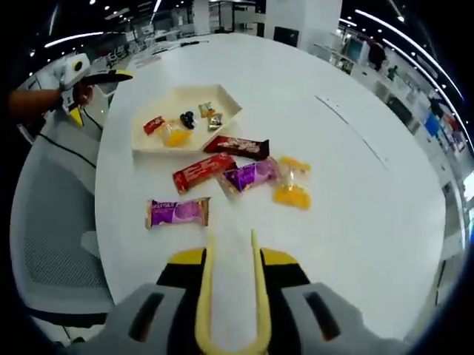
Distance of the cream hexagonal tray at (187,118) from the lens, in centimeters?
It's 26.0 centimeters away.
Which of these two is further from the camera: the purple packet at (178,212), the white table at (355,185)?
the white table
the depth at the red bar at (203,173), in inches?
It's about 8.1 inches away.
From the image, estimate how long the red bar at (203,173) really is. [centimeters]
I'd put the red bar at (203,173) at 8.9 centimeters.
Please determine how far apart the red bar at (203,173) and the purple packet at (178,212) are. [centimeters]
They're about 6.3 centimeters apart.
